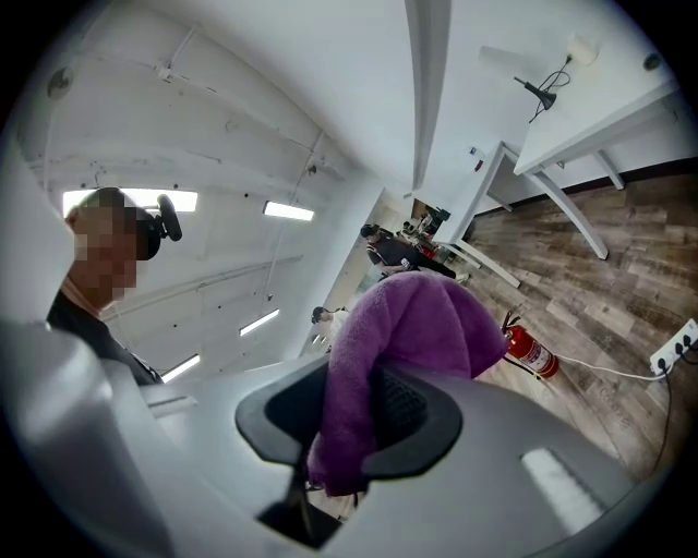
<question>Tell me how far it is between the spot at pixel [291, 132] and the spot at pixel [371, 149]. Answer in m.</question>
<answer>1.21 meters.</answer>
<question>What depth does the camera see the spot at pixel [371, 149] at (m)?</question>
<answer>2.22 meters.</answer>
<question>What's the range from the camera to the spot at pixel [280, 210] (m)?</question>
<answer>2.23 meters.</answer>
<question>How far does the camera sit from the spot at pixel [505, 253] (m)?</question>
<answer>1.41 meters.</answer>
